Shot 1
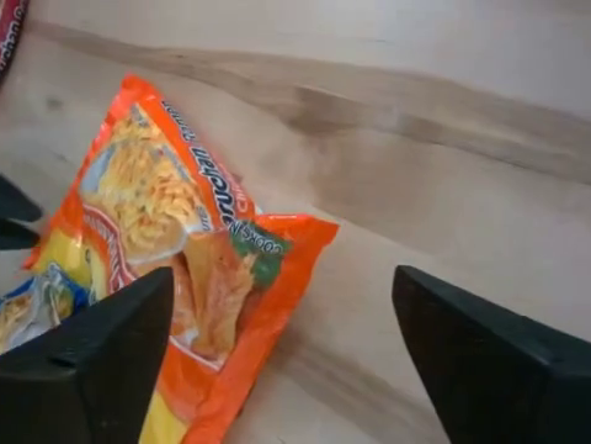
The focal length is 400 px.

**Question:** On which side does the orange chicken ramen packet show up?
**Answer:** left

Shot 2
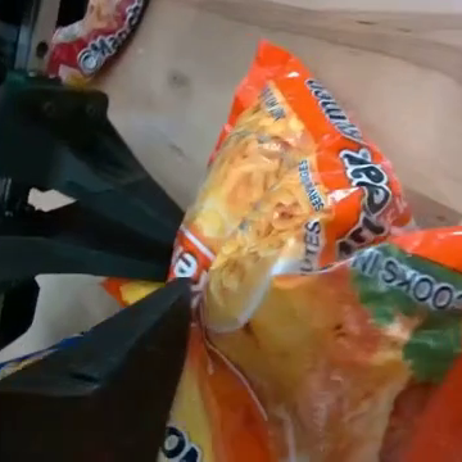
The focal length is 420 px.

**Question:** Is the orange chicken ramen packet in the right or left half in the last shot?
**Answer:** right

